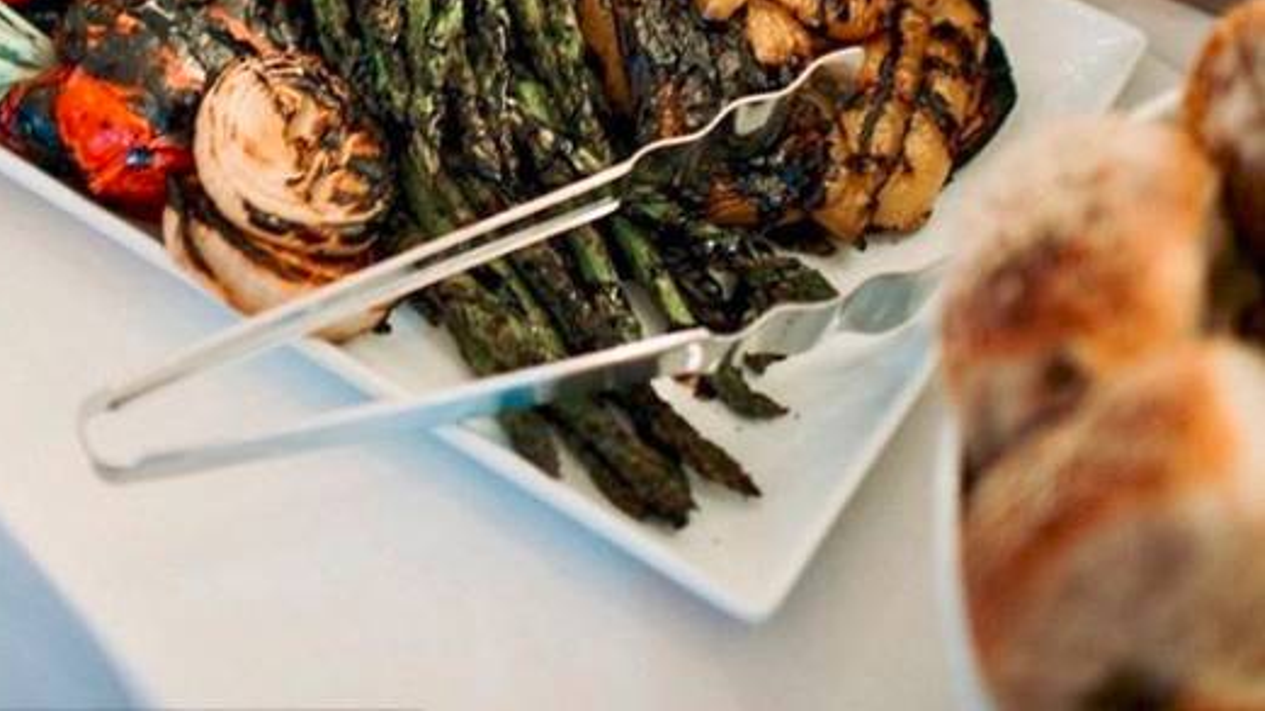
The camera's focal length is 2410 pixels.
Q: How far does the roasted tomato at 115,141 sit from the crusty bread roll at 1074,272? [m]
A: My estimate is 0.297 metres.
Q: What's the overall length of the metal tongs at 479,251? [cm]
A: It comes to about 21.3 centimetres.
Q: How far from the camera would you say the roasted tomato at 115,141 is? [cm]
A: The camera is 64.5 centimetres from the roasted tomato at 115,141.
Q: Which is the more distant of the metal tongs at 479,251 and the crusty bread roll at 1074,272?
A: The metal tongs is more distant.
